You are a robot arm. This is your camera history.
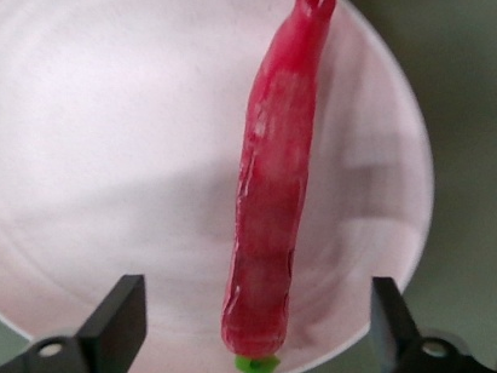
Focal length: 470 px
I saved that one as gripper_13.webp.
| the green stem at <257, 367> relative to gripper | 3 mm to the left; 45 mm down; 27 mm forward |
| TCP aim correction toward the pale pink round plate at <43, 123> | 85 mm to the left; 58 mm up |
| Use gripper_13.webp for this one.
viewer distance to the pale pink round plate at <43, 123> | 181 mm |
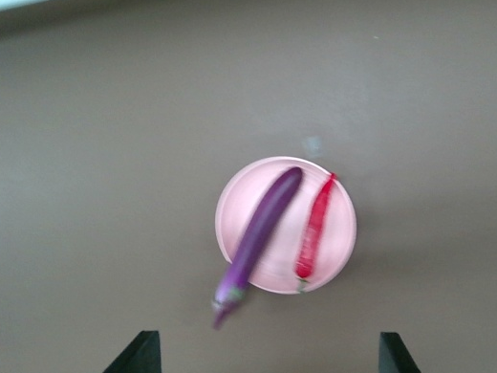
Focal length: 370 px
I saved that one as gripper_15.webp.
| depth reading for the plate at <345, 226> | 524 mm |
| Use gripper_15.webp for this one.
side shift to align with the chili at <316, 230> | 40 mm to the right |
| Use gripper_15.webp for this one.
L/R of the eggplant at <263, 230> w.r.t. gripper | left |
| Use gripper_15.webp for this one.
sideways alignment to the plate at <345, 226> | 82 mm to the right |
